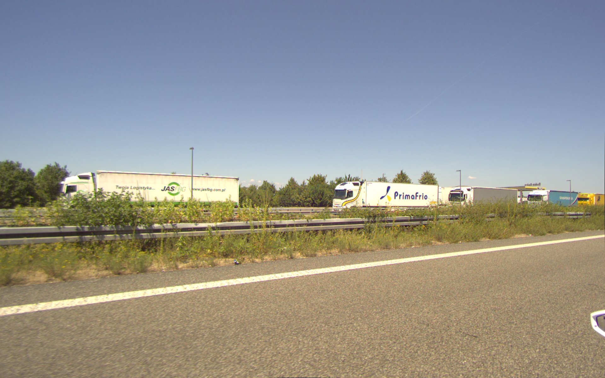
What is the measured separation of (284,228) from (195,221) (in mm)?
2253

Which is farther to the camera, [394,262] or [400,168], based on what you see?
[400,168]

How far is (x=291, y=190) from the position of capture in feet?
192

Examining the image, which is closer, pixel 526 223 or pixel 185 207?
pixel 185 207

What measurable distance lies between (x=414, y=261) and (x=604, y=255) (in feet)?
17.6

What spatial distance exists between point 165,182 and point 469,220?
29.1 meters

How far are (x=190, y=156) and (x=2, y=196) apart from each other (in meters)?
22.7

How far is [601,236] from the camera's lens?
11715 mm

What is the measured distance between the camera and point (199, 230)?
23.6 ft

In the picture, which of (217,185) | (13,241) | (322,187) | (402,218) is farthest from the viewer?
(322,187)

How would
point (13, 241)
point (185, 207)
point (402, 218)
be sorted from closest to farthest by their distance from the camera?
point (13, 241) < point (185, 207) < point (402, 218)

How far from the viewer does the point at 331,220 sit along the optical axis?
30.2 ft

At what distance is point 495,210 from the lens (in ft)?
43.8

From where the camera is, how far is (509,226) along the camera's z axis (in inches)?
515

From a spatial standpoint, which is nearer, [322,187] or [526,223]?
[526,223]

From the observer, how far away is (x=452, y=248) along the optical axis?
8499 mm

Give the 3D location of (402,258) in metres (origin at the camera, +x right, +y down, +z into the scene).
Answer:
(2.24, 1.46, 7.07)

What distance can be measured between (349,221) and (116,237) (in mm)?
6072

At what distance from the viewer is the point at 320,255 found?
7.34 meters

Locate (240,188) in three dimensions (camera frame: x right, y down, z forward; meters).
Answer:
(-7.51, -0.34, 36.10)

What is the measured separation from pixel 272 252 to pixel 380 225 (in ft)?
14.6

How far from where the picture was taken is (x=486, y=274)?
582cm

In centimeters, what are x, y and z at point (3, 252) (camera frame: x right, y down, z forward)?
(-544, 106, 560)
